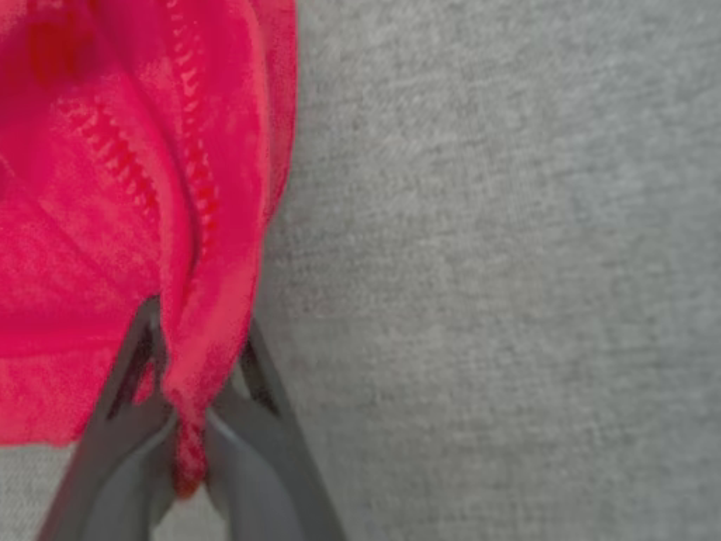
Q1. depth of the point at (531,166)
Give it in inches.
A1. Depth: 4.1 in.

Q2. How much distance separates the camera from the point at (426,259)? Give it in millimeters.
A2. The camera is 106 mm from the point at (426,259).

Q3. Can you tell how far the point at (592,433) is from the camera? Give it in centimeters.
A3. About 10.5 cm.

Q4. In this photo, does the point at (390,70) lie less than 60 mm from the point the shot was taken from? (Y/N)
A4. N.

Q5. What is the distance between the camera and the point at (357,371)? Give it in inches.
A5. 4.2 in, roughly.

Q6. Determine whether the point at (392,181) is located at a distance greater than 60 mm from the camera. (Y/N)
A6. Y.

